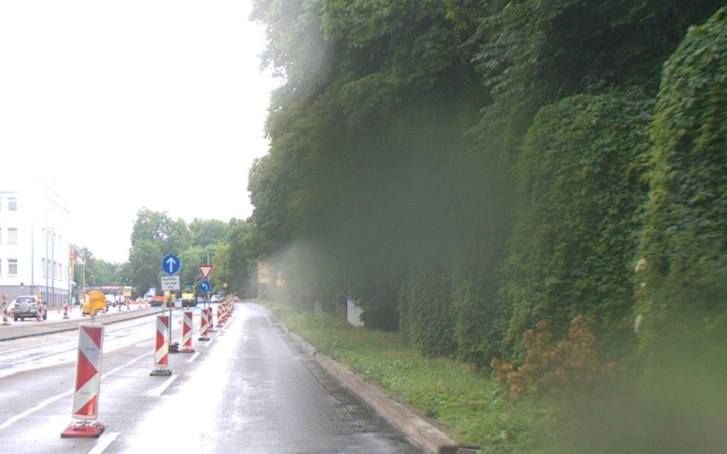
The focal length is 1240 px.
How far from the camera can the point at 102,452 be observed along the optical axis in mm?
12404

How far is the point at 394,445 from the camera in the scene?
43.2 feet

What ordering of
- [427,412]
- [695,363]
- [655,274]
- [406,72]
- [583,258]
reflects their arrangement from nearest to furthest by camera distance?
[695,363] < [655,274] < [427,412] < [583,258] < [406,72]

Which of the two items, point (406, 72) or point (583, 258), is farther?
point (406, 72)

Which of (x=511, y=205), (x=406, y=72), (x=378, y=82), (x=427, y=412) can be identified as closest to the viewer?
(x=427, y=412)

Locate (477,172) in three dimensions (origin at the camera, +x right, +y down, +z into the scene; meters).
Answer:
(2.10, -0.95, 23.24)

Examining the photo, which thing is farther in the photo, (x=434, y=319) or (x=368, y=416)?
(x=434, y=319)

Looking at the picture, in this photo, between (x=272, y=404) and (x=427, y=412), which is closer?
(x=427, y=412)

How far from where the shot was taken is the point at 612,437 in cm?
1242

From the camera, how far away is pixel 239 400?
63.5 ft

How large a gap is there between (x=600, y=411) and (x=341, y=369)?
12.7 metres

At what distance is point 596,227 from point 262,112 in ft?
95.6

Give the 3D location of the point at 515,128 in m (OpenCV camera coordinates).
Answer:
(2.55, -1.58, 21.24)

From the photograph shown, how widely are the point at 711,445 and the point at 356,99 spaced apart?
64.4 ft

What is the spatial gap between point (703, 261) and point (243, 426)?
19.1 feet

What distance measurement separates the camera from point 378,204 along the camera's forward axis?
117 feet

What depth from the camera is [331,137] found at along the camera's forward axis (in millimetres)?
34215

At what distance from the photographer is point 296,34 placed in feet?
107

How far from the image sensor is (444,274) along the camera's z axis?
29.2 m

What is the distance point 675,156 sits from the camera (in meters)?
14.2

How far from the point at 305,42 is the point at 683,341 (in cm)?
2151

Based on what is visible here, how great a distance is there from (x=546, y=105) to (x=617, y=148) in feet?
10.3

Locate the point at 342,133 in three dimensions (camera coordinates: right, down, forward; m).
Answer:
(-0.59, -2.45, 34.62)
